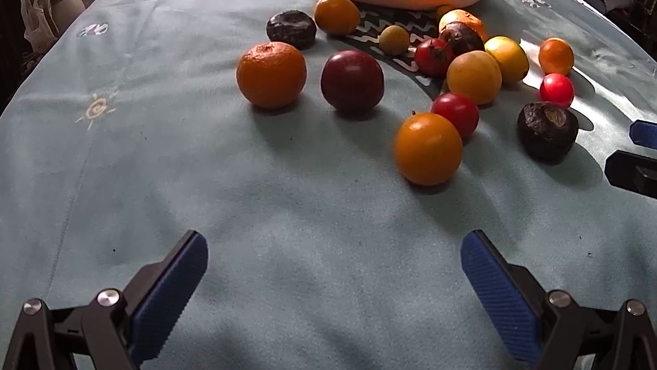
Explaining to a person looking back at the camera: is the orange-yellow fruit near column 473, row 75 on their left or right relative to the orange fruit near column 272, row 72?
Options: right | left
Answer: left
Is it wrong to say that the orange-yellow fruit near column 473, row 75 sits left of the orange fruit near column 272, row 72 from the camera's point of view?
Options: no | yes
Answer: yes
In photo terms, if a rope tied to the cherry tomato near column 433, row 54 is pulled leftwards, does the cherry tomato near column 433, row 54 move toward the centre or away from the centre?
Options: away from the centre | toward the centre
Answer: toward the centre
